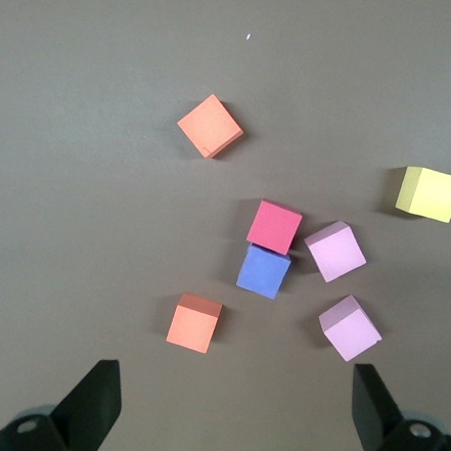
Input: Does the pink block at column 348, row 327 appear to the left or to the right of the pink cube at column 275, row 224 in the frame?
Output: right
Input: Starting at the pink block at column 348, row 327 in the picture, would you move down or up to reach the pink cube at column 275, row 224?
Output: up
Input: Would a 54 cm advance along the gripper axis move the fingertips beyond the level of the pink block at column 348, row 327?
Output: yes
